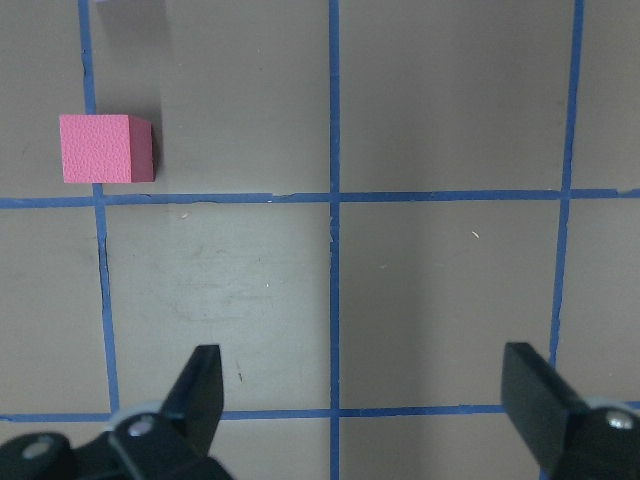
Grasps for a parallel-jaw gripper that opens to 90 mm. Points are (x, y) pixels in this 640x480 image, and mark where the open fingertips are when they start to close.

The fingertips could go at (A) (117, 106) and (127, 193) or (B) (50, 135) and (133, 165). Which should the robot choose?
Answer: A

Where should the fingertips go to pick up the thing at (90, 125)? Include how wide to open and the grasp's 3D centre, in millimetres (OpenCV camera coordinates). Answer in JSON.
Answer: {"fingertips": [[108, 110], [111, 189]], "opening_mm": 72, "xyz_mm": [-205, -82, 438]}

